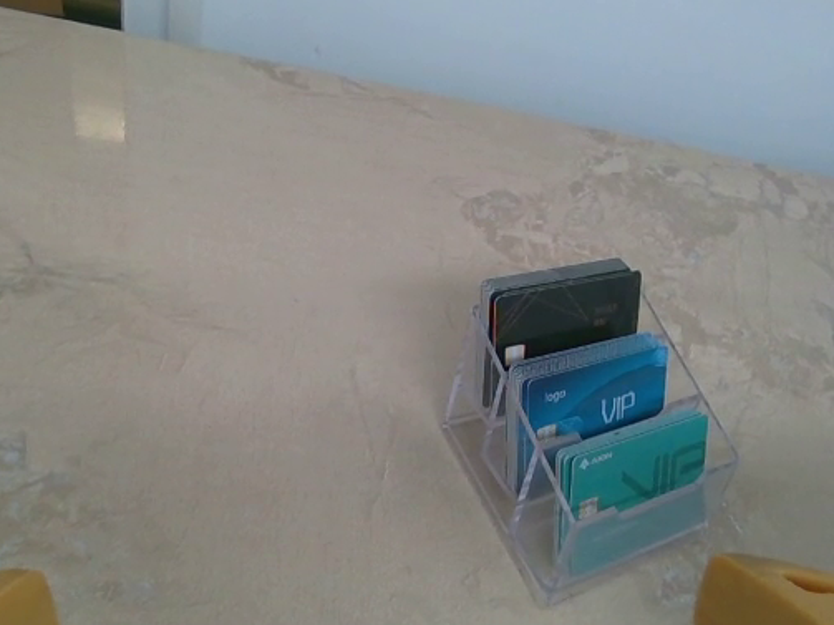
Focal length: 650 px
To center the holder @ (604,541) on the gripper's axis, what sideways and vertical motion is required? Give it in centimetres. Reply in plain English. It's 10.0 cm right and 11.9 cm down.
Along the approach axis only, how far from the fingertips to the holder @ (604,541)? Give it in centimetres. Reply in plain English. Something like 14.1 cm.
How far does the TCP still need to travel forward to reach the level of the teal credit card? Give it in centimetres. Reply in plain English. 15.9 cm more.
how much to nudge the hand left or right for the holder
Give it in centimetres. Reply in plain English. 10.0 cm right, more or less.
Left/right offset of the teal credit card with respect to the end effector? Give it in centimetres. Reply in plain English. Something like 10.8 cm right.
